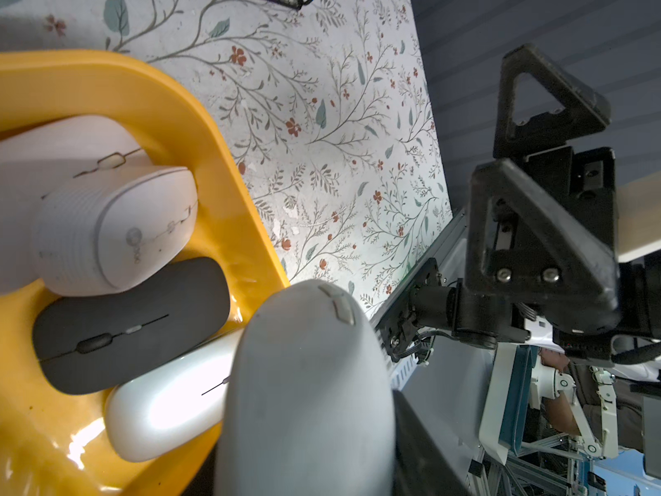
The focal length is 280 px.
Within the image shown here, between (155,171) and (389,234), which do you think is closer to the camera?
(155,171)

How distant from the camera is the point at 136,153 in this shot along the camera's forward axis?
168 millimetres

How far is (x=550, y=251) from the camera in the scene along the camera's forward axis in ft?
0.44

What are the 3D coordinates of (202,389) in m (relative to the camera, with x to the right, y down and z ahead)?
(-0.089, 0.091, 0.188)

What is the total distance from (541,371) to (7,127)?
141.7 centimetres

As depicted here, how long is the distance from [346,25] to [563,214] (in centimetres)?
34.5

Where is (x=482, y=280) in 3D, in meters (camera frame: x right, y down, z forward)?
(0.087, 0.018, 0.165)

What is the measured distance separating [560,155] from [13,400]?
352mm

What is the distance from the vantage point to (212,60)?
0.737 feet

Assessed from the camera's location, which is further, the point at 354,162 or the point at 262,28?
the point at 354,162

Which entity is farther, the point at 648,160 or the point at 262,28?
the point at 648,160

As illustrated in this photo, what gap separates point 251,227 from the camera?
0.601 feet

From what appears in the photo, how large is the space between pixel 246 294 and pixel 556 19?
60.6 centimetres

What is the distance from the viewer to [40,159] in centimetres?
13.3

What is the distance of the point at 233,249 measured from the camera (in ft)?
0.68

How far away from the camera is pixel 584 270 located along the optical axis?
0.13 meters

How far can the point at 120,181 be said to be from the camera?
0.13 meters

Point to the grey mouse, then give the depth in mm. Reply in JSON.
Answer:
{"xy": [303, 385], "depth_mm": 61}
